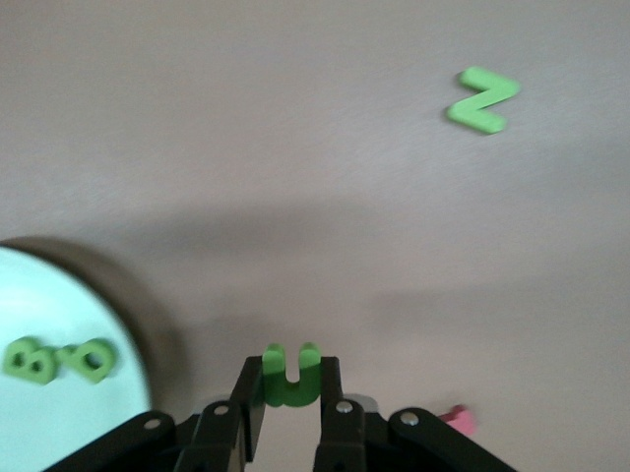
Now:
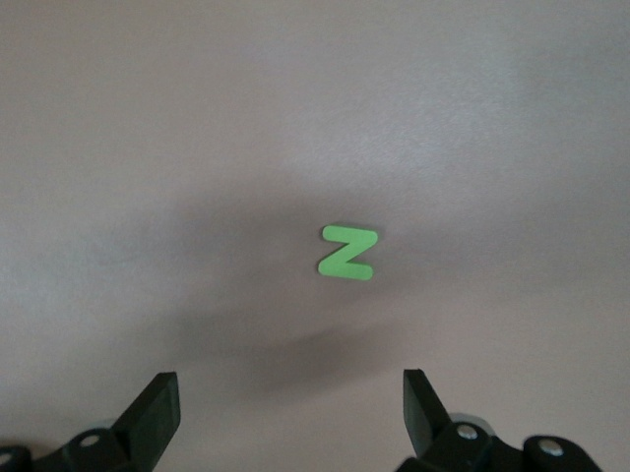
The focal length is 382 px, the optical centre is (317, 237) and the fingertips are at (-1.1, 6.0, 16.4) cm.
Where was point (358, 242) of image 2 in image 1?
[498, 90]
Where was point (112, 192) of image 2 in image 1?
out of view
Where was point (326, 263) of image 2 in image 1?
[458, 106]
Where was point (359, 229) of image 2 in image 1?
[504, 76]
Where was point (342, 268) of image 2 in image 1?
[472, 116]
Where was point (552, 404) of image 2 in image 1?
out of view
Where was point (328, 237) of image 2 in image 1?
[469, 79]
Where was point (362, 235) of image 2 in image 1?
[505, 83]
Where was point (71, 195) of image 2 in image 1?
out of view
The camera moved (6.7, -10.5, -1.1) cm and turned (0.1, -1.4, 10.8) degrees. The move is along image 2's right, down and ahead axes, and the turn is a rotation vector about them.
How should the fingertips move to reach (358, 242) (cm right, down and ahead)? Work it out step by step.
In image 1: (498, 90)
Lens distortion: small
Corrected for the turn = (498, 90) rotated by (-0.1, 1.4, -10.8) degrees = (478, 57)
Shift in y = 57 - 242 = -185 px
Pixels from centre = 57 - 237 = -180 px
Depth = (focal length × move down - pixels from centre × move ahead) / shift = (382 × (-10.5) - (-180) × (-1.1)) / (-185) = (-4011 - 198) / (-185) = -4209 / (-185) = 22.8 cm
Right of the camera = (x - centre x) × depth / focal length = (358 - 317) × 22.8 / 382 = 2.4 cm
Down from the camera = (y - centre y) × depth / focal length = (242 - 237) × 22.8 / 382 = 0.3 cm
From the fingertips = (right, down, depth) - fingertips = (2.4, 0.3, 22.8) - (-1.1, 6.0, 16.4) = (3.5, -5.7, 6.4) cm
Between the fingers? no
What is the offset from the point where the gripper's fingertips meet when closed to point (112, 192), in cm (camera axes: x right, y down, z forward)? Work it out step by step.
In image 1: out of view, so can't triangulate
Estimated depth ≈ 22.9 cm
Right of the camera = (x - centre x) × depth / focal length = (112 - 317) × 22.9 / 382 = -12.3 cm
Down from the camera = (y - centre y) × depth / focal length = (192 - 237) × 22.9 / 382 = -2.7 cm
From the fingertips = (right, down, depth) - fingertips = (-12.3, -2.7, 22.9) - (-1.1, 6.0, 16.4) = (-11.2, -8.7, 6.5) cm
Between the fingers? no
